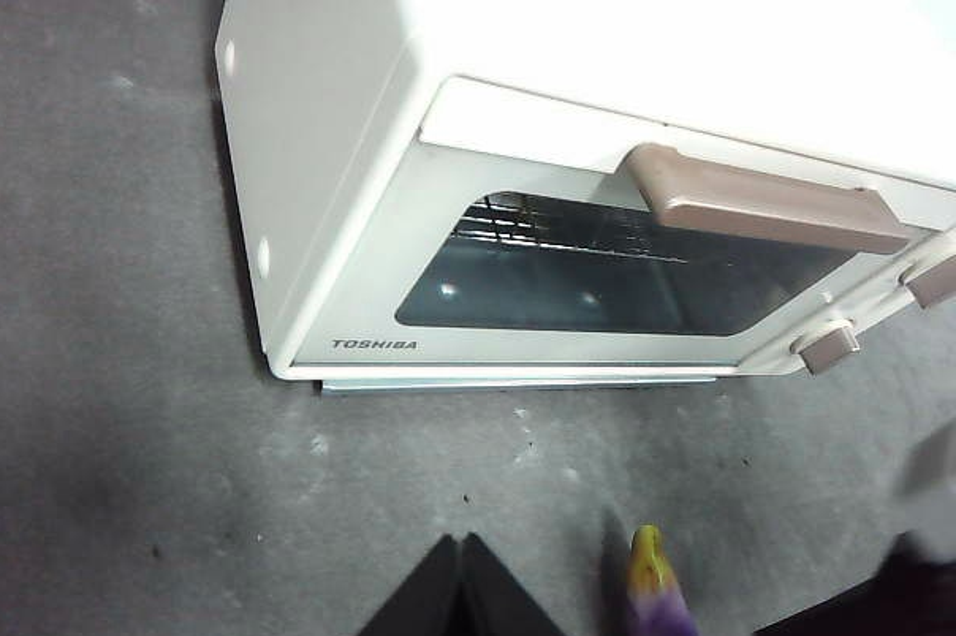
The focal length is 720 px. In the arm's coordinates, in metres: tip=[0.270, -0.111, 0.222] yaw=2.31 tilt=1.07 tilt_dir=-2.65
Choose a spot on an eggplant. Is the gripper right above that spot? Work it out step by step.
Eggplant: at (670, 633)
Spot straight below the gripper: below the picture
Offset right in the picture ≈ 0.184 m
Offset up in the picture ≈ 0.064 m
Picture right, in the arm's axes = (cos(yaw), sin(yaw)) = (cos(2.31), sin(2.31)) = (-0.674, 0.739)
Picture up, in the arm's axes = (-sin(yaw), cos(yaw)) = (-0.739, -0.674)
Move = offset right × picture right + offset up × picture up = 0.184 × (-0.674, 0.739) + 0.064 × (-0.739, -0.674) = (-0.171, 0.093) m
Target = tip + move = (0.270, -0.111) + (-0.171, 0.093) = (0.099, -0.018) m
Distance to move = √((-0.171)² + 0.093²) = 0.195 m
Lined up (within 0.02 m)? 0.195 ≥ 0.02, so no
